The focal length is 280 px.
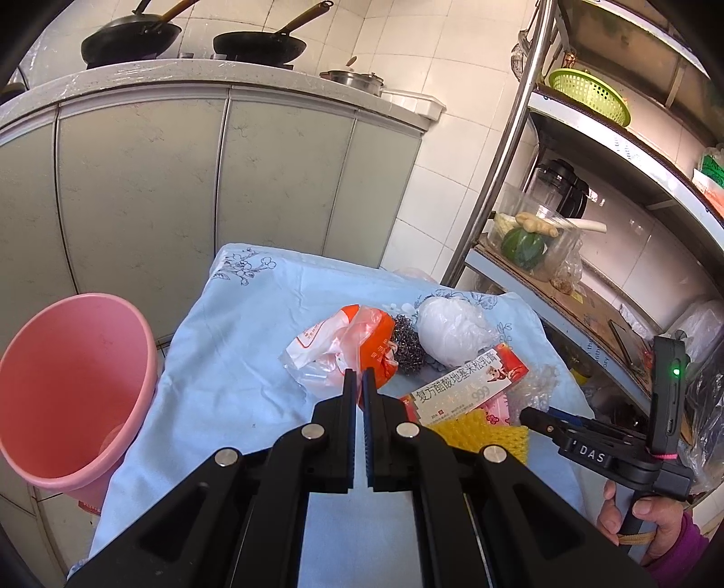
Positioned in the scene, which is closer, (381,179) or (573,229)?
(573,229)

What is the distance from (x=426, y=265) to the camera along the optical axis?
1.139 m

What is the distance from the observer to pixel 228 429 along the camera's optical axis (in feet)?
0.577

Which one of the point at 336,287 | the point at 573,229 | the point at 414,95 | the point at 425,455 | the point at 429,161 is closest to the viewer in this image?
the point at 425,455

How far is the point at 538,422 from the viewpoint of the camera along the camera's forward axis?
0.621 ft

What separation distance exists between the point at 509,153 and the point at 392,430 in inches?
23.21

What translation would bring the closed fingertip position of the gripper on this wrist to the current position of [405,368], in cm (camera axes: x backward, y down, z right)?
(-13.1, 2.4, 4.4)

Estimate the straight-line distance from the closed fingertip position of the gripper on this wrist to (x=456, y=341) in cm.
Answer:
11.4

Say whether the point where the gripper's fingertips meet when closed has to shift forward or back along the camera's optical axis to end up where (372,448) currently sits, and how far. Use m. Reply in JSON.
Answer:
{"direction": "back", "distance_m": 0.055}

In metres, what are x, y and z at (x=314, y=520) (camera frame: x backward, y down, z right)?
(-0.141, 0.139, -0.030)

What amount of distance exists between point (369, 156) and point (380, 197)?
19.9cm

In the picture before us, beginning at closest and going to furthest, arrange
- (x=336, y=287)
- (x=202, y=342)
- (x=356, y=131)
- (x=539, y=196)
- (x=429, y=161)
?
(x=202, y=342), (x=336, y=287), (x=539, y=196), (x=356, y=131), (x=429, y=161)

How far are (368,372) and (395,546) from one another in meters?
0.137

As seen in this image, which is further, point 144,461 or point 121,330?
point 121,330

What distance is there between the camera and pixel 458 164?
0.893m

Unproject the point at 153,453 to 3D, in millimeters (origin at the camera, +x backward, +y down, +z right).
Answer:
(-131, 100, -141)

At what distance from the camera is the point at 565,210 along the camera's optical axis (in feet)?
1.841

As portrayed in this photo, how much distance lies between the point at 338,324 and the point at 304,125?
680mm

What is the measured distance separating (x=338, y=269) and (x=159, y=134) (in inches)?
18.88

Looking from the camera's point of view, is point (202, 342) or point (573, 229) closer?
point (202, 342)

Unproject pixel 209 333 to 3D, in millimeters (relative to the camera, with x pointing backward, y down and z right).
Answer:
(-234, 25, -141)

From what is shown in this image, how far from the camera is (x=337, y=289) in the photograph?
1.137 ft

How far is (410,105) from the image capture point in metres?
0.821

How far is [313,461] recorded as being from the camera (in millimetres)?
70

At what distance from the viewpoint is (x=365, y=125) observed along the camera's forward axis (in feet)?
2.413

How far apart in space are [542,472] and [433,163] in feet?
3.477

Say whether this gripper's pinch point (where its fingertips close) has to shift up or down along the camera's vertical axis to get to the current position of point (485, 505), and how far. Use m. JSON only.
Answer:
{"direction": "down", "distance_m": 0.017}
